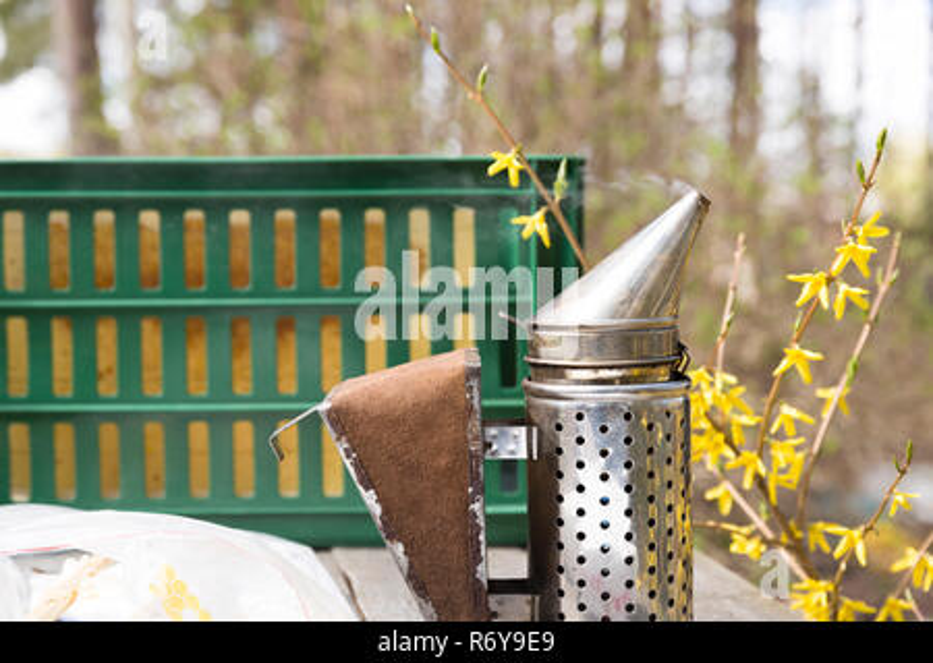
- How much is the width of the perforated metal cylinder at pixel (x=610, y=502) in meters? Use a full sentence.
- For the perforated metal cylinder at pixel (x=610, y=502), the width is 0.096 meters.
- How long is the metal smoker body at pixel (x=560, y=440) from one end to the other in meters? Use a full sentence.
- Taking its longest dimension, the metal smoker body at pixel (x=560, y=440) measures about 0.294 meters.
- How far is it from the metal smoker body at pixel (x=560, y=440) over to the perforated metal cylinder at pixel (x=610, y=502) in meters? Use a full sentence.
- The 3D distance between the metal smoker body at pixel (x=560, y=440) and the perforated metal cylinder at pixel (x=610, y=502) comes to 0.048 meters.
- Give me the direct distance from the thin twig at pixel (x=813, y=307) to the conical metal nozzle at pixel (x=633, y=274). Measure in meters. Use a full sentence.
- A string stretched from the thin twig at pixel (x=813, y=307) to the conical metal nozzle at pixel (x=633, y=274) would measure 0.181 meters.
- the metal smoker body at pixel (x=560, y=440), width
Measure in meters. Use a full sentence.
- To fit around the metal smoker body at pixel (x=560, y=440), the fingers should spread 0.198 meters.
